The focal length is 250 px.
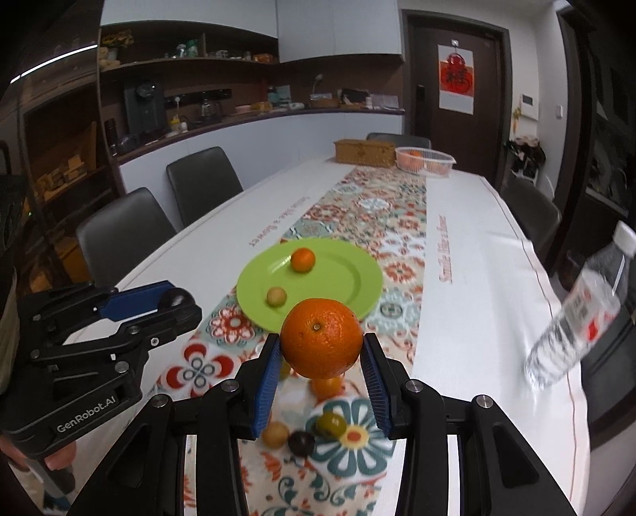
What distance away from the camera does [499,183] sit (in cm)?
169.1

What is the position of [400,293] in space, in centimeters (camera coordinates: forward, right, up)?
(35.6, 11.8, -3.1)

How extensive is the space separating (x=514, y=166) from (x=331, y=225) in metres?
1.973

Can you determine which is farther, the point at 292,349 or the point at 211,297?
the point at 211,297

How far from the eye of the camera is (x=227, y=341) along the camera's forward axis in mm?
300

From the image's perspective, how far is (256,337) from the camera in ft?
1.001

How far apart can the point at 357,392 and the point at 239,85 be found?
91.25 inches

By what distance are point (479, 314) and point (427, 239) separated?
216 mm

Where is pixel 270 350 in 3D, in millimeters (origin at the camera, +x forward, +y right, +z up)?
(105, -23, -35)

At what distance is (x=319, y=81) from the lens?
1743 millimetres

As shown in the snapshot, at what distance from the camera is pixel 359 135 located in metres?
1.742

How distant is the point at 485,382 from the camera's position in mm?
225

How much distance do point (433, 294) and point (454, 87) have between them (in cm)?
229.3

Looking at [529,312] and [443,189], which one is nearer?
[529,312]

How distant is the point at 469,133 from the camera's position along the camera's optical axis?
169.6cm

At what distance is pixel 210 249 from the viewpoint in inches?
19.29

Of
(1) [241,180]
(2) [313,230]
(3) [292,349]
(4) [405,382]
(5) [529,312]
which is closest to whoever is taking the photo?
(4) [405,382]

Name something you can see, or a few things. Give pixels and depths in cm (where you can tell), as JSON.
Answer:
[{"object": "small tan fruit", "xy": [276, 297], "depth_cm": 33.0}, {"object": "water bottle", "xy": [576, 322]}, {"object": "plate", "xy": [350, 278], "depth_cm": 38.1}]
